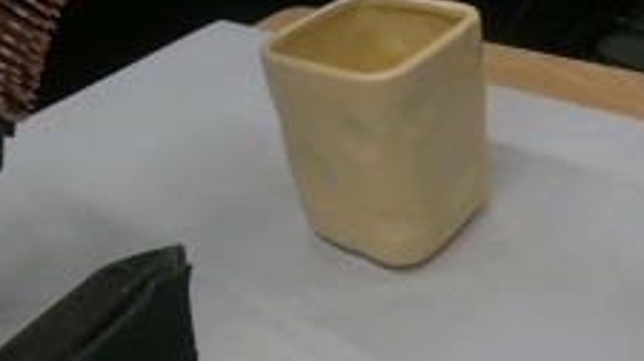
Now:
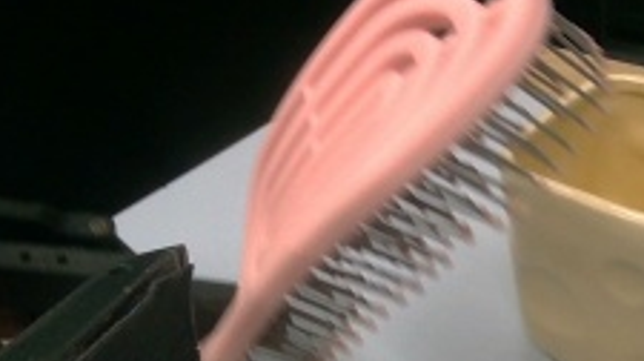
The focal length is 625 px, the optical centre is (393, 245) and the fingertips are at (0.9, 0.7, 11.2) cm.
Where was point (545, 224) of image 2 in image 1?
[294, 100]
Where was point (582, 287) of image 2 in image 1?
[331, 154]
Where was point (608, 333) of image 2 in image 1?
[356, 195]
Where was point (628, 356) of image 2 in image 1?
[374, 215]
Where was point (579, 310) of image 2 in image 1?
[333, 179]
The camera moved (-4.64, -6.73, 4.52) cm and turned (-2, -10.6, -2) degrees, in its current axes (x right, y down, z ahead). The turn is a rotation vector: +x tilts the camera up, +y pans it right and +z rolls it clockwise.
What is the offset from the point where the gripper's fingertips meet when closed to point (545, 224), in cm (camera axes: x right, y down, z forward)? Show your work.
Same point in image 1: (294, 100)
Lens distortion: small
Corrected for the turn = (294, 100) rotated by (2, 10.6, 2) degrees = (416, 77)
Shift in y = 77 - 224 = -147 px
Pixels from centre = 77 - 245 = -168 px
Depth = (focal length × move down - pixels from centre × move ahead) / shift = (625 × (-6.73) - (-168) × 4.52) / (-147) = (-4206.25 - (-759.36)) / (-147) = -3446.89 / (-147) = 23.4 cm
Right of the camera = (x - centre x) × depth / focal length = (545 - 393) × 23.4 / 625 = 5.7 cm
Down from the camera = (y - centre y) × depth / focal length = (224 - 245) × 23.4 / 625 = -0.8 cm
From the fingertips = (right, down, depth) - fingertips = (5.7, -0.8, 23.4) - (0.9, 0.7, 11.2) = (4.8, -1.5, 12.2) cm
Between the fingers? no
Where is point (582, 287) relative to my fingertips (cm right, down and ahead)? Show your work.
Same point in image 1: (331, 154)
Lens distortion: small
Corrected for the turn = (331, 154) rotated by (2, 10.6, 2) degrees = (451, 132)
Shift in y = 132 - 287 = -155 px
Pixels from centre = 132 - 245 = -113 px
Depth = (focal length × move down - pixels from centre × move ahead) / shift = (625 × (-6.73) - (-113) × 4.52) / (-155) = (-4206.25 - (-510.76)) / (-155) = -3695.49 / (-155) = 23.8 cm
Right of the camera = (x - centre x) × depth / focal length = (582 - 393) × 23.8 / 625 = 7.2 cm
Down from the camera = (y - centre y) × depth / focal length = (287 - 245) × 23.8 / 625 = 1.6 cm
From the fingertips = (right, down, depth) - fingertips = (7.2, 1.6, 23.8) - (0.9, 0.7, 11.2) = (6.3, 0.9, 12.6) cm
Between the fingers? no
